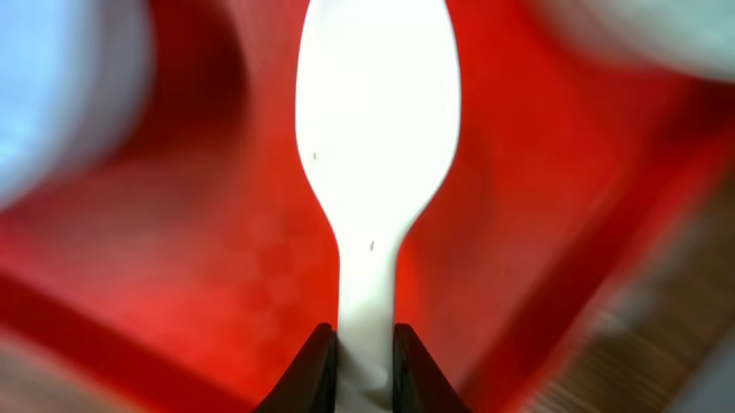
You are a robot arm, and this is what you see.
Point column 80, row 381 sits 15.0 centimeters from the camera.
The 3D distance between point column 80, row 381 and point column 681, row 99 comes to 25.0 centimeters.
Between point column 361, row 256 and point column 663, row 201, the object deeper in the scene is point column 663, row 201.
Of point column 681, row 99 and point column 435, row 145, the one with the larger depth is point column 681, row 99.
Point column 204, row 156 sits 13.0 centimeters from the camera.
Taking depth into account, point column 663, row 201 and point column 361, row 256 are 10.8 centimeters apart.
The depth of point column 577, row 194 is 13.3 centimeters.
